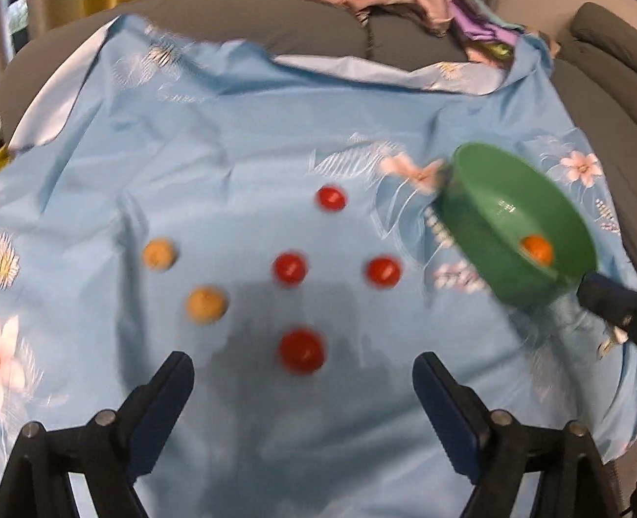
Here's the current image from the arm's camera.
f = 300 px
Estimate how far from the lens the point at x=548, y=213 is. Use centimeters. Round it. Leave out the unit.
31
Is the point at x=286, y=399 nearer the camera than the point at x=245, y=512, or is it the reverse?
point at x=245, y=512
Which one's further back, the point at x=298, y=30 or the point at x=374, y=315?
point at x=298, y=30
